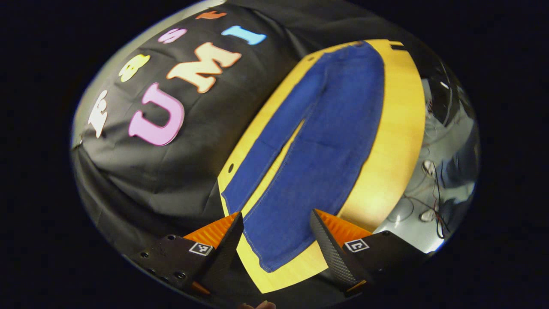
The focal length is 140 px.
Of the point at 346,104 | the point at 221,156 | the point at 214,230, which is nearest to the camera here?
the point at 214,230

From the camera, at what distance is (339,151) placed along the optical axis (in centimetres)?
22.4

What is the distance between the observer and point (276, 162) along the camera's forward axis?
1.229 feet

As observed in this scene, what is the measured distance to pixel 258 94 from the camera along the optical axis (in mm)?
657

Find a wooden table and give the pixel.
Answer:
(398,129)

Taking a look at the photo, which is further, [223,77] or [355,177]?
[223,77]

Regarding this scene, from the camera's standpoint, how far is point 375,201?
0.137 meters

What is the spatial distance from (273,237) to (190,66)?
2.681 feet

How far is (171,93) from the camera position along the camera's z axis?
0.438 meters

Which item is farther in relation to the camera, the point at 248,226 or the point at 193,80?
the point at 193,80

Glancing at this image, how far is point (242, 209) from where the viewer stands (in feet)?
1.249

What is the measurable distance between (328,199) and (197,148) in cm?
64.0

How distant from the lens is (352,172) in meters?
0.186

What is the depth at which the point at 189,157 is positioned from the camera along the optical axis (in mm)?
604

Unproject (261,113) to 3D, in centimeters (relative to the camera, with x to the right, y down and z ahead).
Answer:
(-6.4, -25.8, 67.9)

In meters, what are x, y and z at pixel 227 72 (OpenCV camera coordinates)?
(-0.231, -0.475, 0.531)

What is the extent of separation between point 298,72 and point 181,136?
2.365ft

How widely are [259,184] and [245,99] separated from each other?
504 mm
